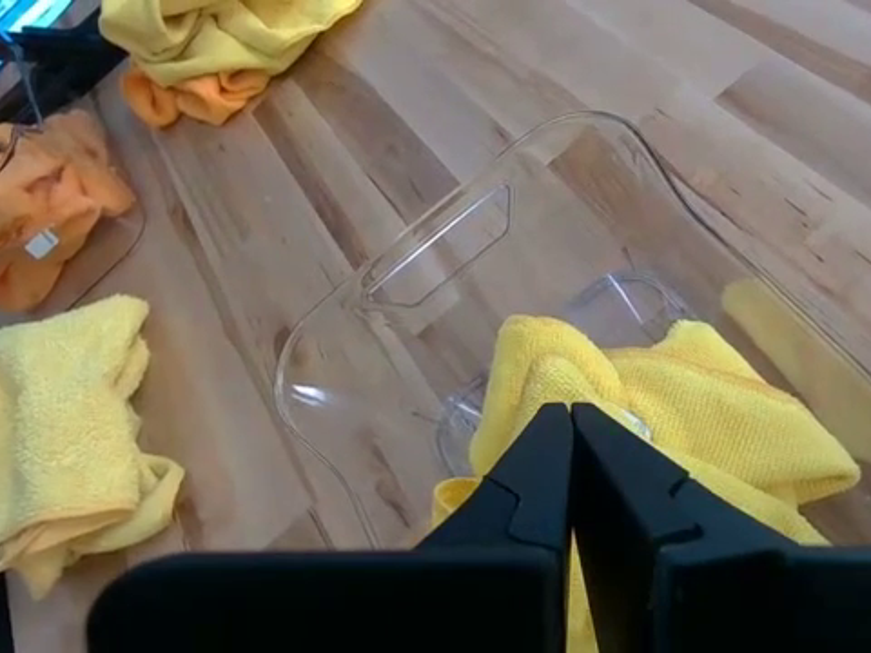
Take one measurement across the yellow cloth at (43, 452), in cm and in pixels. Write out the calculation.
Real span ≈ 15.9 cm
Endpoints: (16, 324), (67, 564)
Span in the image = √((67 − 16)² + (564 − 324)²) = 245 px
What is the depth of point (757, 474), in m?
0.206
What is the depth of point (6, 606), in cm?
38.2
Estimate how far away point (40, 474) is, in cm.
31.9
